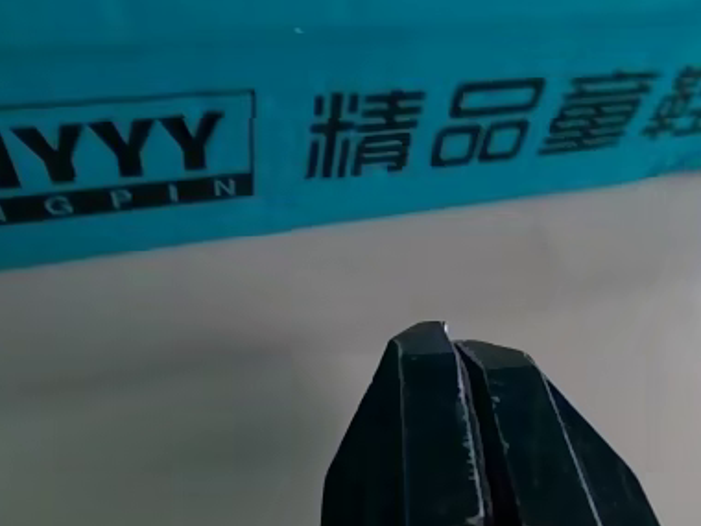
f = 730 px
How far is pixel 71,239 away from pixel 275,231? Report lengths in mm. 41 millimeters
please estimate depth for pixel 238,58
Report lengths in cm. 11.6 centimeters
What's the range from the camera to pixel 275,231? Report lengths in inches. 6.3 inches
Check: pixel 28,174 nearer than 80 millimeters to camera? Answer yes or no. no
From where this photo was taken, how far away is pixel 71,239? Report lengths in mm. 143 millimeters
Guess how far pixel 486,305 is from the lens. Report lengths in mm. 160 millimeters
